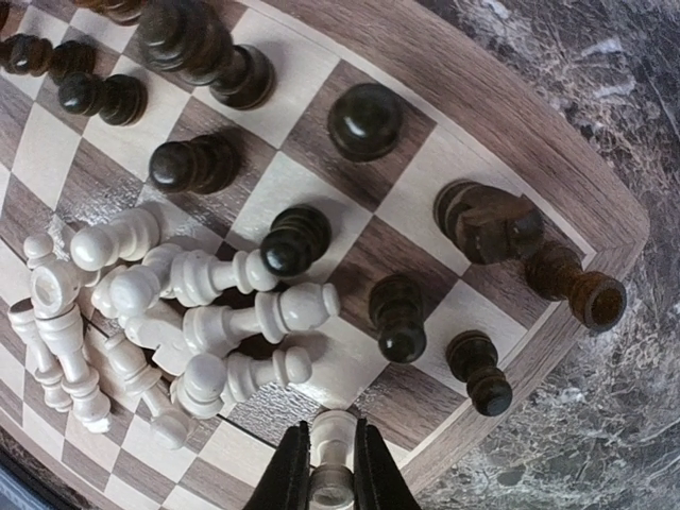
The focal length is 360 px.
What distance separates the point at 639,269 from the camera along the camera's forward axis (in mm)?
117

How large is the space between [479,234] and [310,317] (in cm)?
4.8

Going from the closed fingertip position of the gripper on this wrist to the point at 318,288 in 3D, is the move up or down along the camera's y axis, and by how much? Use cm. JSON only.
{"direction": "up", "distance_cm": 4.4}

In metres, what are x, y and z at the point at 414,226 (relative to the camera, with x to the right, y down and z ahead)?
(0.023, -0.008, 0.096)

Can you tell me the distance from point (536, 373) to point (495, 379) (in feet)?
0.125

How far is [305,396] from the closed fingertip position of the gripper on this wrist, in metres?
0.022

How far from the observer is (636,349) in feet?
0.414

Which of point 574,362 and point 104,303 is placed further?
point 574,362

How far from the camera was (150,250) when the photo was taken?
0.095 metres

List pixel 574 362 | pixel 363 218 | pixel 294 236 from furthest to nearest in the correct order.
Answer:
pixel 574 362
pixel 363 218
pixel 294 236

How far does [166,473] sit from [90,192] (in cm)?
12.3

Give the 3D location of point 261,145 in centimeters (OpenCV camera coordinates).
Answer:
(-1.8, -3.0, 9.3)

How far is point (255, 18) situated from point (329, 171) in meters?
0.048

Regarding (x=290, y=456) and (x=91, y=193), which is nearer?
(x=290, y=456)

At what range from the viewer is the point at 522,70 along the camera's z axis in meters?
0.103

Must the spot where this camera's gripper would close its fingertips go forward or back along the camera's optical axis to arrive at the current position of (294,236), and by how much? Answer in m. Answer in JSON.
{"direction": "back", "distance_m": 0.020}

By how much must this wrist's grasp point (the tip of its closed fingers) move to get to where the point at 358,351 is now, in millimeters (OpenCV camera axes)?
(8, -23, 13)

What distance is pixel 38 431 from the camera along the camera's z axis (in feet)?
0.461

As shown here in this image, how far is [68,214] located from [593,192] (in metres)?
0.169

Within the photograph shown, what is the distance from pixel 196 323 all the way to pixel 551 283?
96mm

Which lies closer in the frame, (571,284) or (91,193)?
(571,284)

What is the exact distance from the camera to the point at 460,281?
0.099m

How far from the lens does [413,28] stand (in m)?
0.081

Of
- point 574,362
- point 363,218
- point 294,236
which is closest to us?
point 294,236

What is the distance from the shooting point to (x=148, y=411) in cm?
12.2

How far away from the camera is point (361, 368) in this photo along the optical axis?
0.354 ft

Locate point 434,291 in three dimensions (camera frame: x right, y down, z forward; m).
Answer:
(0.029, 0.010, 0.100)
